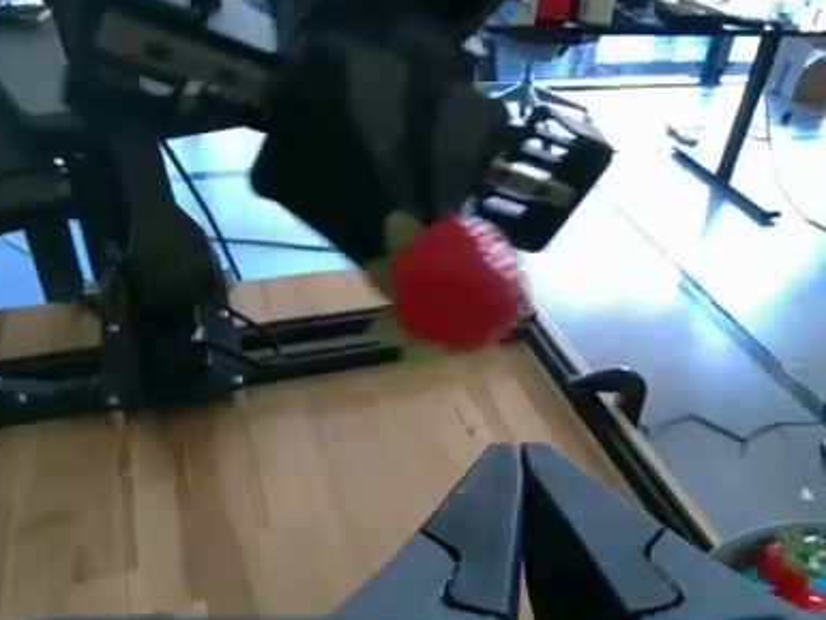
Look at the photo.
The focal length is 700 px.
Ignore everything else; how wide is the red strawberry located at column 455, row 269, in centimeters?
2.9 centimeters
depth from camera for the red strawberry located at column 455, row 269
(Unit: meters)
0.151 meters
